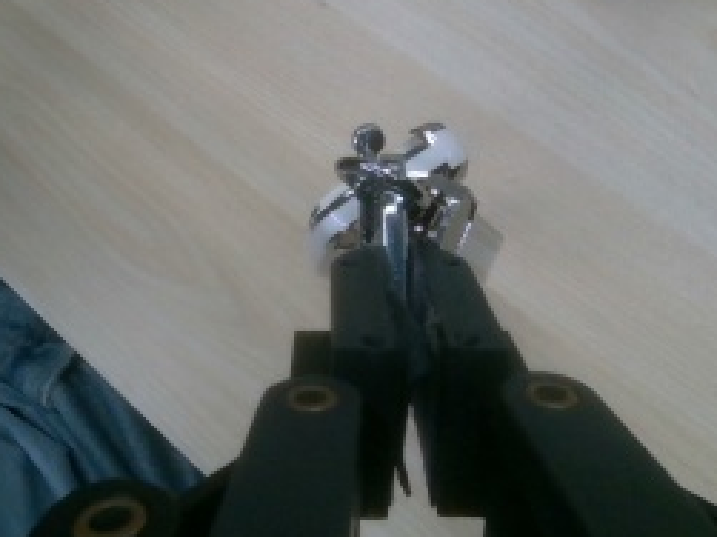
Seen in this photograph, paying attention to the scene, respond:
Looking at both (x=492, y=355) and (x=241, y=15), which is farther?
(x=241, y=15)

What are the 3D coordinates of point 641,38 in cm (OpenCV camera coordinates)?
(10.5, -8.6, 23.2)

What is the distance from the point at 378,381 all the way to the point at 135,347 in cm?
22.3

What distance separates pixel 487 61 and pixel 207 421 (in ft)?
0.618

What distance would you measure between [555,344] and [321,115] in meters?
0.131

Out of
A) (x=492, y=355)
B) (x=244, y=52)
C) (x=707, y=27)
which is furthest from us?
(x=244, y=52)

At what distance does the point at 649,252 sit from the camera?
0.230m

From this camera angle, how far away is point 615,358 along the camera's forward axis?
23.2 centimetres

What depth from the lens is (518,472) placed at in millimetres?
66

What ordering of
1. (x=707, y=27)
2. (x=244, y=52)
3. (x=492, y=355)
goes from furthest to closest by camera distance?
(x=244, y=52) > (x=707, y=27) > (x=492, y=355)

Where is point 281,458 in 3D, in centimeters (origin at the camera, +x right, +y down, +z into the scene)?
(-0.7, 1.8, 6.0)

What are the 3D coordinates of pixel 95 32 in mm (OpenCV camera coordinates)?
(-124, -111, 284)

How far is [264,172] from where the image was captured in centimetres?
26.4

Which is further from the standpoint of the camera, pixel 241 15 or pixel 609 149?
pixel 241 15

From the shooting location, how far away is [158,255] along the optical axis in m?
0.273

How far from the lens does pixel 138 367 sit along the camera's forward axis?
0.897 ft

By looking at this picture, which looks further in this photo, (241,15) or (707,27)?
(241,15)

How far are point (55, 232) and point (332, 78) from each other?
148 mm

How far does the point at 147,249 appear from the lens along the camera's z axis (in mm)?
275

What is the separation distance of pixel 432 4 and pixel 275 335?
0.492 ft

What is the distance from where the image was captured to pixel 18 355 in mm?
376

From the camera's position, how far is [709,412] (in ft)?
0.736

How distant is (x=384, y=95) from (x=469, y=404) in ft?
0.643
